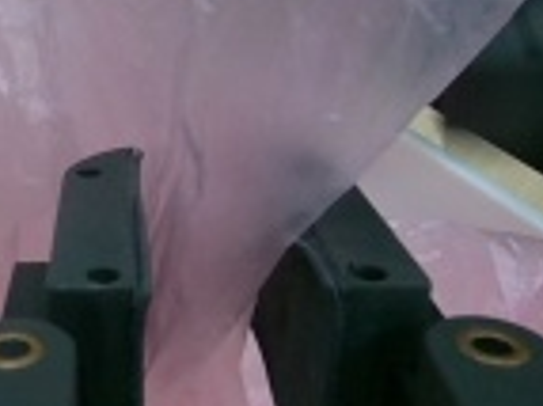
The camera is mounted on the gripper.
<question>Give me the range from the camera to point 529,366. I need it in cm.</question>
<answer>I'd say 7 cm.</answer>
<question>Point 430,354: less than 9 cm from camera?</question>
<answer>Yes.</answer>
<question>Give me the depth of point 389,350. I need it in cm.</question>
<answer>8 cm or so.</answer>
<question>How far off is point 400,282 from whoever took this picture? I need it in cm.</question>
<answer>8 cm or so.</answer>
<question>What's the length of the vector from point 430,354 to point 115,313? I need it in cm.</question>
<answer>That's roughly 3 cm.</answer>
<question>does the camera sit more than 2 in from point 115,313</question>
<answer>Yes.</answer>
